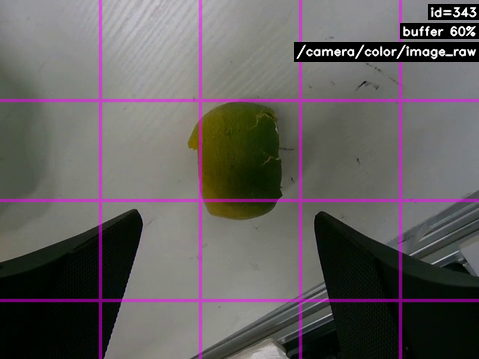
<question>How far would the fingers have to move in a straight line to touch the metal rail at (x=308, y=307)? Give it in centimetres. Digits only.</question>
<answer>20.5</answer>
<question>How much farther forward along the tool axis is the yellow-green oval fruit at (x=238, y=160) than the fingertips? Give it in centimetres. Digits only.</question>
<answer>2.8</answer>
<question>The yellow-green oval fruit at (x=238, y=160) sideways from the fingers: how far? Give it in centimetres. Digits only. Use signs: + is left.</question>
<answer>-0.5</answer>
